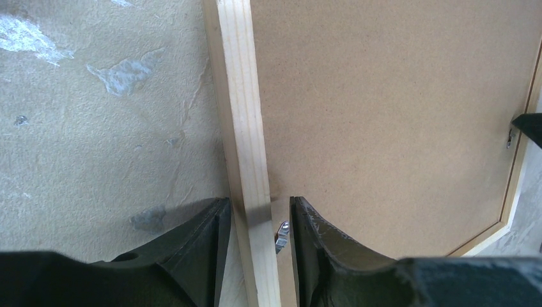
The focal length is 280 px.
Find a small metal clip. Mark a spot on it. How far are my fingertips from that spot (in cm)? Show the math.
Where the fingertips would meet: at (260, 202), depth ≈ 14.8 cm
Small metal clip: at (281, 236), depth ≈ 17.1 cm
Ahead = object depth - fingertip depth = 17.1 - 14.8 = 2.3 cm
Right of the fingertips ≈ 1.2 cm
Down from the fingertips ≈ 2.5 cm
Distance = √(ahead² + right² + down²) = √(2.3² + 1.2² + 2.5²) = 3.6 cm
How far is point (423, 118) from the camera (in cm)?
20.8
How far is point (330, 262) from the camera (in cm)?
6.3
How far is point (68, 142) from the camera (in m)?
0.11
